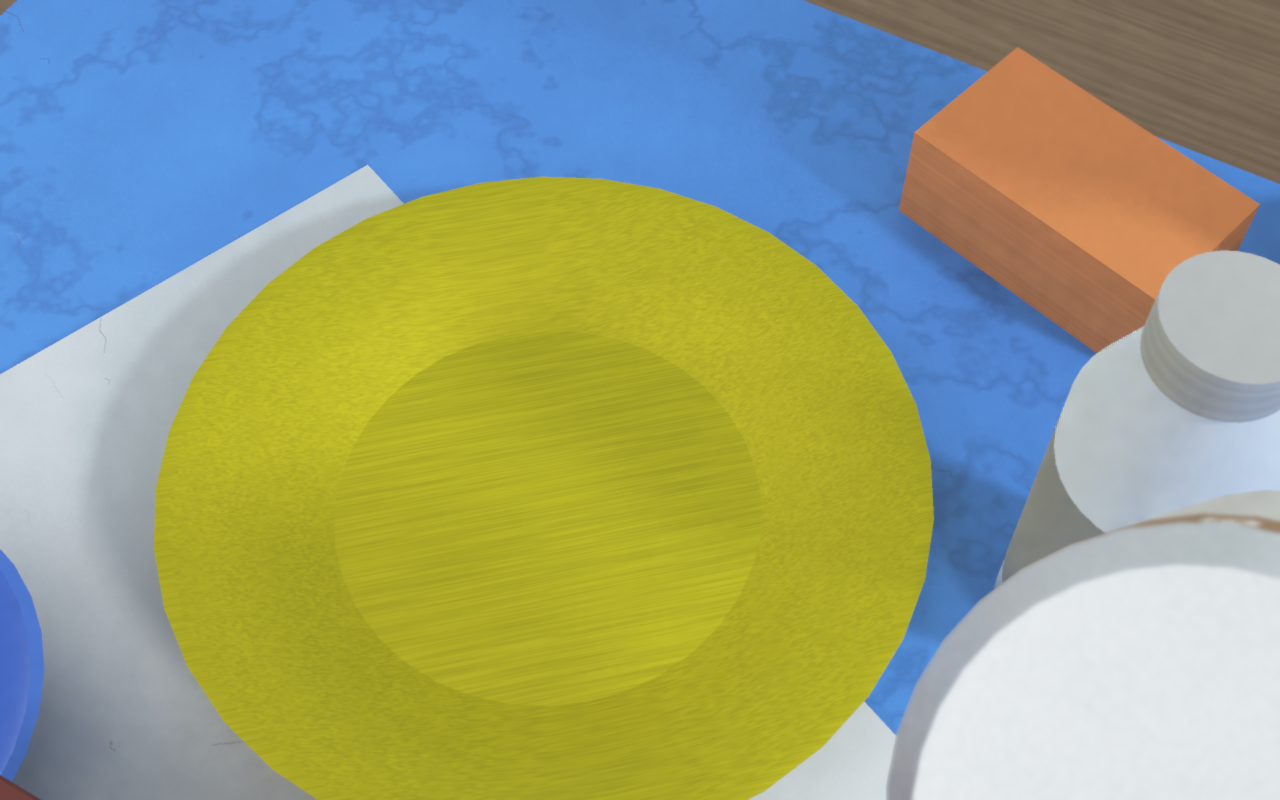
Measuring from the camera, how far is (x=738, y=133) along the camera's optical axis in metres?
0.497

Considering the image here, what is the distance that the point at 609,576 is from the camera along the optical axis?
0.413m

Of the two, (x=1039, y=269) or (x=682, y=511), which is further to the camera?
(x=1039, y=269)

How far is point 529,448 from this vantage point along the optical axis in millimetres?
433

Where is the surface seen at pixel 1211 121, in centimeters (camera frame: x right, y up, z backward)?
(47.4, 23.1, -138.6)

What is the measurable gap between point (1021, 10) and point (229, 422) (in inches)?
46.18

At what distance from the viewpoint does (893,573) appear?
0.398 metres

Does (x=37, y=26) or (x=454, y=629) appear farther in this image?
(x=37, y=26)

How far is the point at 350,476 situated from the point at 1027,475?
0.175m

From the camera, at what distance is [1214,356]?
301mm

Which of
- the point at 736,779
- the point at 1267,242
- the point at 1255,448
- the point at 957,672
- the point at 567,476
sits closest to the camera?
the point at 957,672

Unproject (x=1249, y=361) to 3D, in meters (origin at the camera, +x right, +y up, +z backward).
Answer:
(0.109, 0.007, -0.300)

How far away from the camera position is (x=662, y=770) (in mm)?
375

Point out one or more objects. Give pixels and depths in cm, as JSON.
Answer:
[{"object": "block", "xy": [1065, 199], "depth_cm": 44.1}]

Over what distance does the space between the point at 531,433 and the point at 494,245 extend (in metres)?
0.056

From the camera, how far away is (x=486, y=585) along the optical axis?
0.412 meters

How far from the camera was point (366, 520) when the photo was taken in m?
0.422

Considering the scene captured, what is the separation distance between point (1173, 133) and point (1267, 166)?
7.9cm
